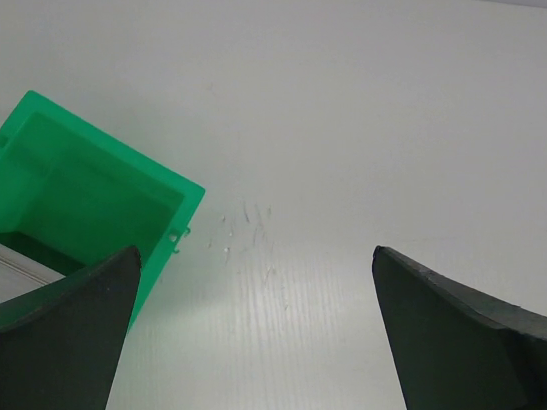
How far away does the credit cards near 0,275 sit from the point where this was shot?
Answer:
Estimated at 8.8 in.
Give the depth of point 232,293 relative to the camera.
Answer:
That's 12.5 in.
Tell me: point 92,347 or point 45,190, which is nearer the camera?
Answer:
Going with point 92,347.
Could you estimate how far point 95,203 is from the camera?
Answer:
11.5 in, roughly.
